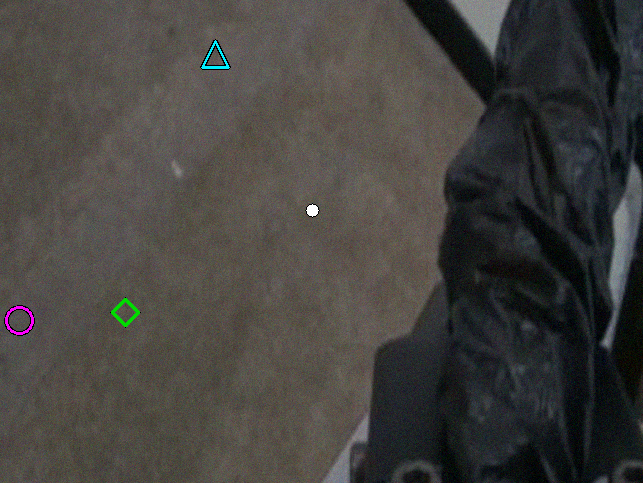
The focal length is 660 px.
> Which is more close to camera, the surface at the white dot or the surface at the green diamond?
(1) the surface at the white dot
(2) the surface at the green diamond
2
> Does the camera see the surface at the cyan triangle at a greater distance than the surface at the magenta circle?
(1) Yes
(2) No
1
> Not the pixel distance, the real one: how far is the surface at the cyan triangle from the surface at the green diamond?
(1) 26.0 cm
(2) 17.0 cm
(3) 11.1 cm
1
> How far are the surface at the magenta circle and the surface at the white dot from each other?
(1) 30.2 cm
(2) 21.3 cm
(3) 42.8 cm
1
